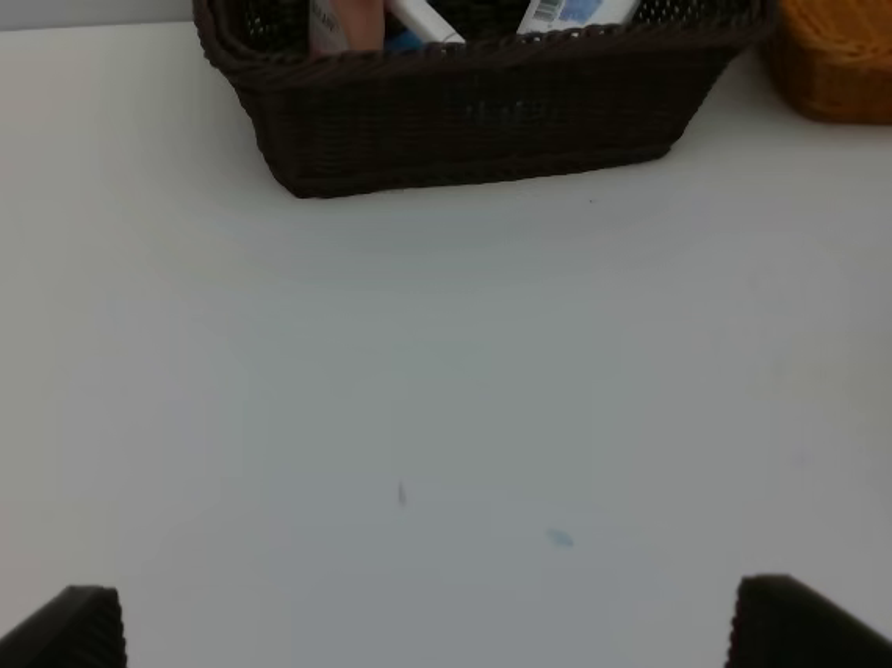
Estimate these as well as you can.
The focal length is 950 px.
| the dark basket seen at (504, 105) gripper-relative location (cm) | right 5.0, up 1.8, forward 37.5 |
